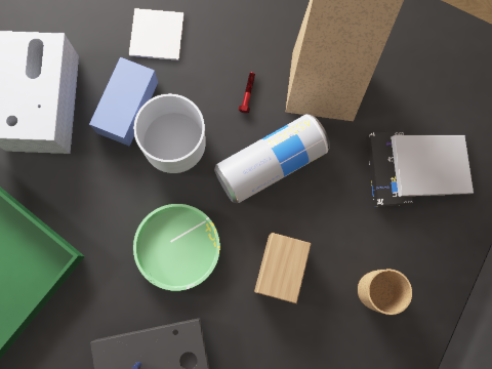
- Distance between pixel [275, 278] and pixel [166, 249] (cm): 13.7 cm
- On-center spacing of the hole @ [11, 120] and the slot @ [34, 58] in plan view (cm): 7.8 cm
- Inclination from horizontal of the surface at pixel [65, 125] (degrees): 90 deg
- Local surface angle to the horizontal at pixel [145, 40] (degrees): 0 deg
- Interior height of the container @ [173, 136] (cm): 6.4 cm
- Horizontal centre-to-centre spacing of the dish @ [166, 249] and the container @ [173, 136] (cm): 13.2 cm
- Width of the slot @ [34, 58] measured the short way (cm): 1.8 cm
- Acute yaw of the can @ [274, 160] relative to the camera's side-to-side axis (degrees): 30 deg
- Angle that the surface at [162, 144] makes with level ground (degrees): 0 deg
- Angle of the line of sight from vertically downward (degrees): 10 deg
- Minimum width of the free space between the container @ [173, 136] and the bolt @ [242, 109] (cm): 5.1 cm
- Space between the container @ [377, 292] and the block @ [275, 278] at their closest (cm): 7.1 cm
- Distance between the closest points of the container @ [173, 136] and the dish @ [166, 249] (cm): 4.1 cm
